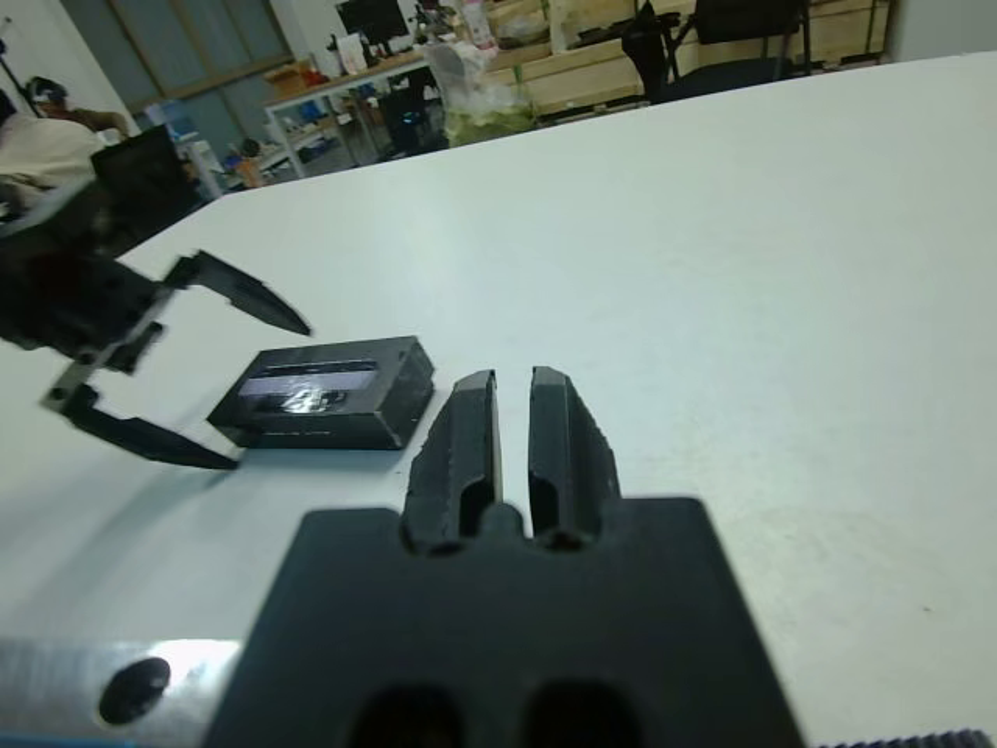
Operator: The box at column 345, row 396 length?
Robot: 118 mm
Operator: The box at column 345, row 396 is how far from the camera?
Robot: 229 mm
